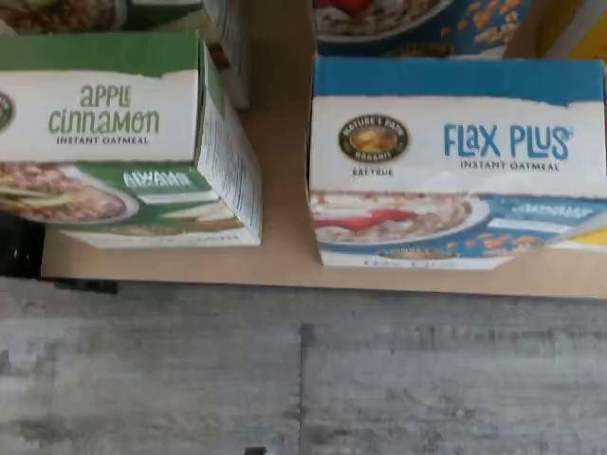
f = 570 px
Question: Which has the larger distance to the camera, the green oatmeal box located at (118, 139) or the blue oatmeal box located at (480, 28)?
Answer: The blue oatmeal box.

